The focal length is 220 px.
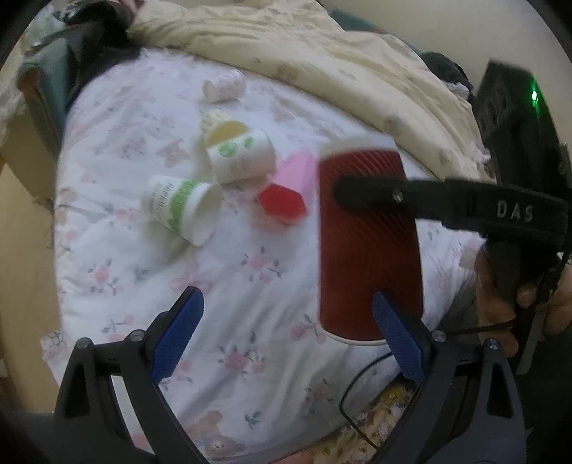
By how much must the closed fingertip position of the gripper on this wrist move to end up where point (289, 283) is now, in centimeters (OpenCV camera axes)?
(0.3, 2.9, 12.3)

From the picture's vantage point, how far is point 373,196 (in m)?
0.11

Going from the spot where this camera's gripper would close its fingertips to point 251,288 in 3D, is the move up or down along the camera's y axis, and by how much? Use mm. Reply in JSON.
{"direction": "down", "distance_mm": 32}

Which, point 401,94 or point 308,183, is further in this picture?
point 401,94

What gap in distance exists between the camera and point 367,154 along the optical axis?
0.394 ft

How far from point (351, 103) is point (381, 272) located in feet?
1.48

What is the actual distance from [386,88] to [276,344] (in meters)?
0.65

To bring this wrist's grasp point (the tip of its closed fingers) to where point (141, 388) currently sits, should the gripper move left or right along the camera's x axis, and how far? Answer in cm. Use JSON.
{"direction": "left", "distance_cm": 4.3}

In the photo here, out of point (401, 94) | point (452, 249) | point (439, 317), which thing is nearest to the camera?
point (439, 317)

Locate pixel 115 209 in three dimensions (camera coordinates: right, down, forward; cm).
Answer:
(-23.1, -2.6, 22.9)

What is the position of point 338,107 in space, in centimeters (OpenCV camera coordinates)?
(12.1, -28.9, 45.8)

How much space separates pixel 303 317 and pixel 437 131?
553 mm

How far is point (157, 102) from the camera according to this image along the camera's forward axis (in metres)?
0.34

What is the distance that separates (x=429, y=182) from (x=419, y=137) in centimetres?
43.9

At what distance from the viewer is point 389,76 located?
1.729ft

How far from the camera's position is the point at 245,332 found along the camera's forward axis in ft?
0.69

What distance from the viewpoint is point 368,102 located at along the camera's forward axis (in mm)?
411

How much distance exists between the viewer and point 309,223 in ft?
0.99

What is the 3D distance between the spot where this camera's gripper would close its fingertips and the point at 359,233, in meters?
0.05

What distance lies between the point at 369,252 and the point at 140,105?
47.7 centimetres

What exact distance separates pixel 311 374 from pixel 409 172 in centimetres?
42.2

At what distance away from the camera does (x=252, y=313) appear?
0.23m

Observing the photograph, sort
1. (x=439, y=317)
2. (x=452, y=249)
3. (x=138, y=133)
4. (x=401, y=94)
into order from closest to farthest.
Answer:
(x=439, y=317) < (x=138, y=133) < (x=452, y=249) < (x=401, y=94)

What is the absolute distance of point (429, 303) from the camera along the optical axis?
26.4 cm

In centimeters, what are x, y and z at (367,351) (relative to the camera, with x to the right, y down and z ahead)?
(9.5, 14.5, 22.0)

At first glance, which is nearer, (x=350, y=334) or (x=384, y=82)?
(x=350, y=334)

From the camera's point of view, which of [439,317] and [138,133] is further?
[138,133]
